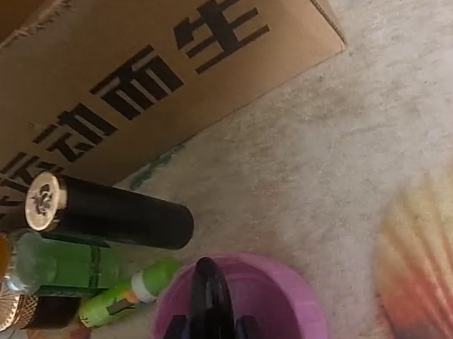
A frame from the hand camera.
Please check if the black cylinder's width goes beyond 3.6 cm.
No

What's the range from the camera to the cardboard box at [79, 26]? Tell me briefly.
The cardboard box at [79, 26] lies at roughly 13.7 cm from the camera.

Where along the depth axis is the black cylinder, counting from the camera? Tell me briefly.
The estimated depth of the black cylinder from the camera is 16.2 cm.

